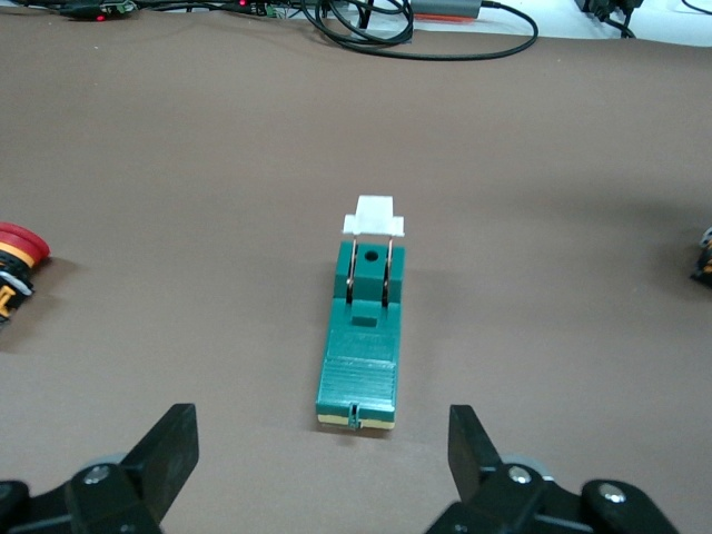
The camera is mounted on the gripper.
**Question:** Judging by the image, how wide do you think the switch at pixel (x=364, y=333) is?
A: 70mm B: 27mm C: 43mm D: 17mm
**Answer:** C

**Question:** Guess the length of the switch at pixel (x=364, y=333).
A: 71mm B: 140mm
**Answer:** B

